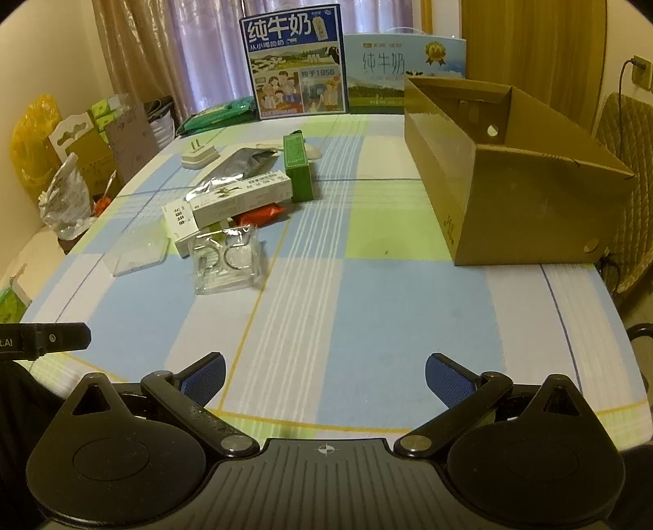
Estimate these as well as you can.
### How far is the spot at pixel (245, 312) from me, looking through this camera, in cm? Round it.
~28 centimeters

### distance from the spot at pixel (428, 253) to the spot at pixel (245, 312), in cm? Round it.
~19 centimeters

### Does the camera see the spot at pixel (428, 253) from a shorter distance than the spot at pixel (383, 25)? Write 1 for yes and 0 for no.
1

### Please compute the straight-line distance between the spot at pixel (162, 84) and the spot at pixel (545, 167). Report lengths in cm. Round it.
~196 centimeters

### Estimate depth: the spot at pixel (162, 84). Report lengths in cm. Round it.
~135 centimeters

